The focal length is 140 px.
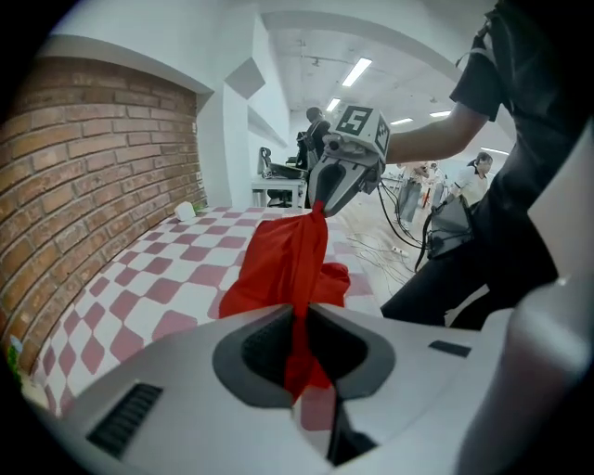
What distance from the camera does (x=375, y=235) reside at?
6.787 ft

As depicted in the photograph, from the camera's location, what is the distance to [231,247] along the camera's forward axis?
380 mm

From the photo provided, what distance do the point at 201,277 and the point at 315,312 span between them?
296 mm

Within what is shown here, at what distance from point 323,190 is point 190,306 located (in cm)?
33.1

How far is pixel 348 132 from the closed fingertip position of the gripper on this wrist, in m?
0.238

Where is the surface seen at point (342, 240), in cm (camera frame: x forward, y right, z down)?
(43.8, 13.9, 1.3)

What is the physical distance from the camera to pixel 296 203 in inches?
56.00

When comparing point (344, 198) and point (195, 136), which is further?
point (195, 136)

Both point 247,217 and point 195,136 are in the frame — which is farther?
point 195,136

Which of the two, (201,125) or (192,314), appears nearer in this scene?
(192,314)

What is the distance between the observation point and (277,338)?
0.268ft

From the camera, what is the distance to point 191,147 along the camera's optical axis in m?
0.627

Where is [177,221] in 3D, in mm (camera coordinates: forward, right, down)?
(510, -541, -69)

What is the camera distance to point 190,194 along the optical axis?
2.292 feet

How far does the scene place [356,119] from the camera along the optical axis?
17.0cm

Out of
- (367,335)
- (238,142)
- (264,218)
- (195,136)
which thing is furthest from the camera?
(238,142)

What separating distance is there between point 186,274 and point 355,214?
2.946 metres

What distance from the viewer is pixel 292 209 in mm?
666

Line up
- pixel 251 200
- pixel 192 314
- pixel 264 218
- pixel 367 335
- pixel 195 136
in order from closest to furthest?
pixel 367 335 < pixel 192 314 < pixel 264 218 < pixel 195 136 < pixel 251 200

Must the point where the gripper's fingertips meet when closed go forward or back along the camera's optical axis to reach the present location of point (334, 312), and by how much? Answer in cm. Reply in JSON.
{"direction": "back", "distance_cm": 2.1}

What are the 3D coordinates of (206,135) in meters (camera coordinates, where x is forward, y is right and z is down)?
(0.654, -0.563, -0.618)

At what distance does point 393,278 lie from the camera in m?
1.281

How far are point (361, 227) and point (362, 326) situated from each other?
2.441 meters

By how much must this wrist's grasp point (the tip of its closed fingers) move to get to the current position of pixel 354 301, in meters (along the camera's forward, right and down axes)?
(0.137, 0.100, 0.074)

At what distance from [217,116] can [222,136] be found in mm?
132

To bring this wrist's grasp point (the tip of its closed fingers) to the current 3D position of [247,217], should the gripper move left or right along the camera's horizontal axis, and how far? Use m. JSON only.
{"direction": "left", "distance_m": 0.223}

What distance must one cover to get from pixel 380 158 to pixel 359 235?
2.029m
